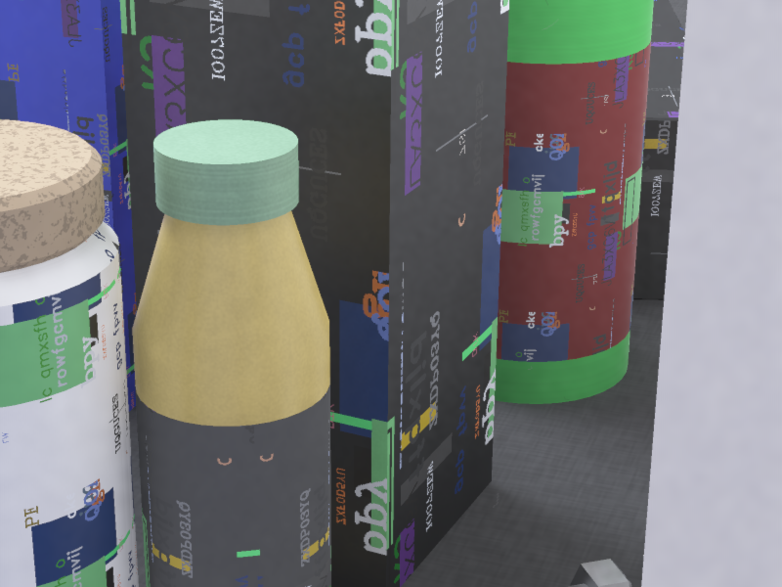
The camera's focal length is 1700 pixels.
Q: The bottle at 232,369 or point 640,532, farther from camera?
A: point 640,532
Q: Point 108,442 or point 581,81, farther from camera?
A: point 581,81
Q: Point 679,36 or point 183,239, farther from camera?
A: point 679,36
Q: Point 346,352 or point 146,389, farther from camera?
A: point 346,352
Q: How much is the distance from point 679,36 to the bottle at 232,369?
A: 404 millimeters
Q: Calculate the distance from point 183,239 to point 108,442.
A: 45 millimeters
